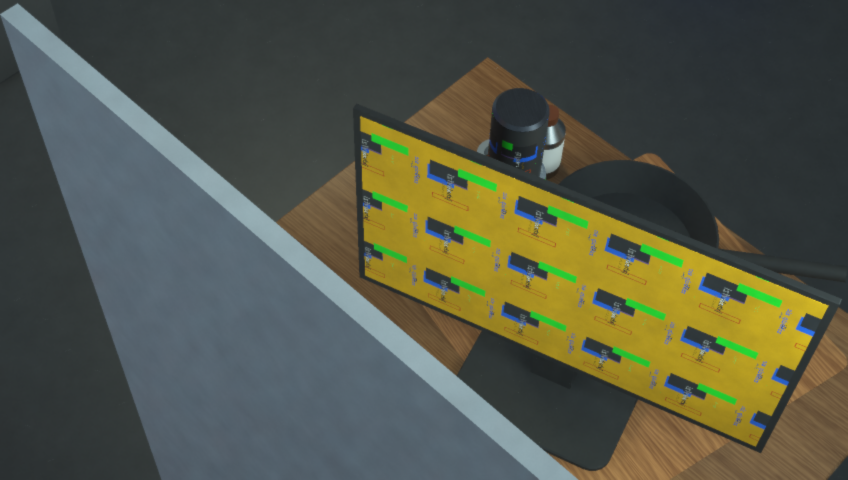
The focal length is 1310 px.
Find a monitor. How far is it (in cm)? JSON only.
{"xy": [578, 298], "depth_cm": 148.4}
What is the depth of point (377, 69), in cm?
281.2
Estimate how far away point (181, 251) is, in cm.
125.9
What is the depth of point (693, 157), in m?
2.691
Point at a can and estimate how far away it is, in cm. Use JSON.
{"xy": [519, 129], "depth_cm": 148.5}
